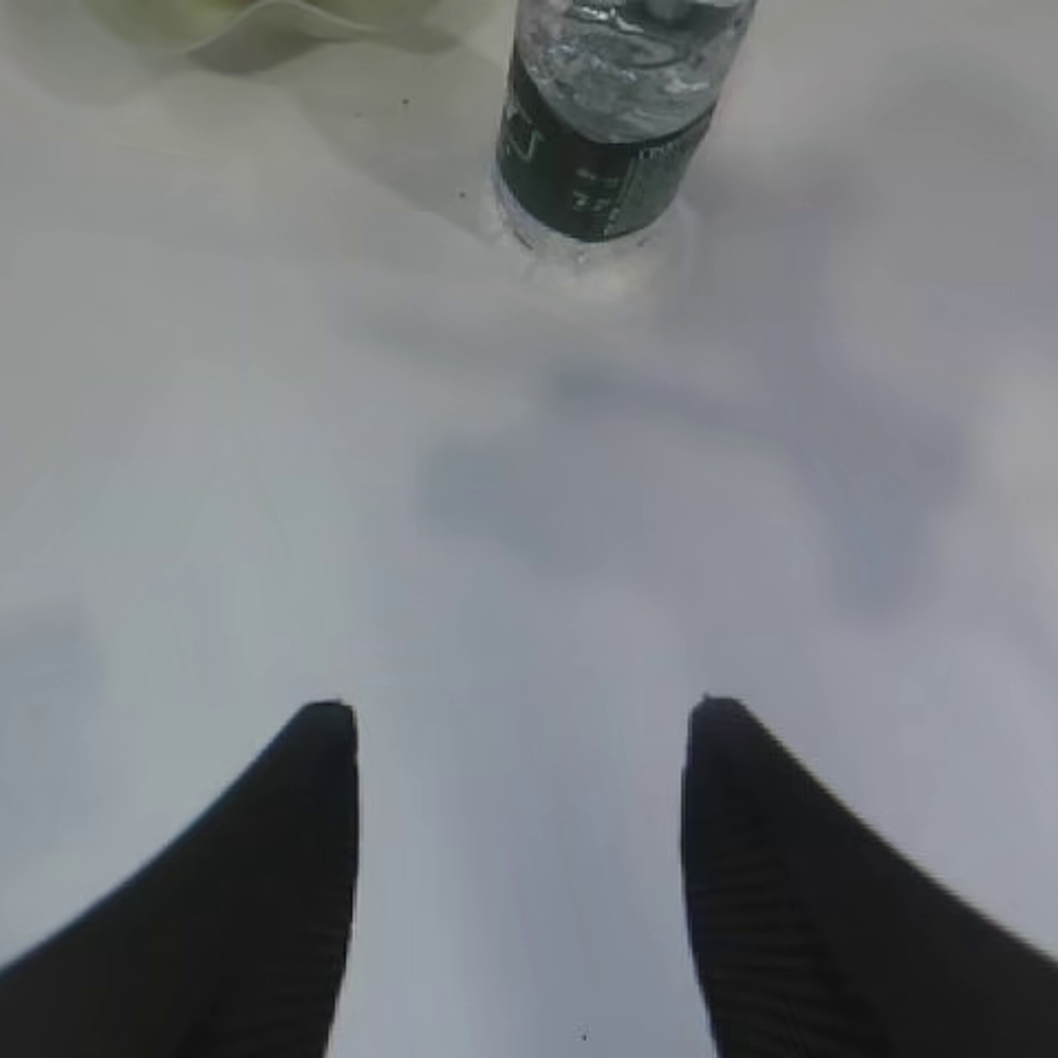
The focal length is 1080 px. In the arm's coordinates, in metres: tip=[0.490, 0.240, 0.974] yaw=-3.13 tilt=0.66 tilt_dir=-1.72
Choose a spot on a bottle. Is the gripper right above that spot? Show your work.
Bottle: pixel (618, 78)
Where the gripper would land: (426, 793)
Error right in the picture ≈ 0.038 m
Error up in the picture ≈ 0.174 m
Picture right, in the arm's axes = (cos(yaw), sin(yaw)) = (cos(-3.13), sin(-3.13)) = (-1.000, -0.012)
Picture up, in the arm's axes = (-sin(yaw), cos(yaw)) = (0.012, -1.000)
Move = error right × picture right + error up × picture up = 0.038 × (-1.000, -0.012) + 0.174 × (0.012, -1.000) = (-0.036, -0.174) m
Target = tip + move = (0.490, 0.240) + (-0.036, -0.174) = (0.454, 0.066) m
Length of the move = √((-0.036)² + (-0.174)²) = 0.178 m
Lined up (within 0.02 m)? 0.178 ≥ 0.02, so no
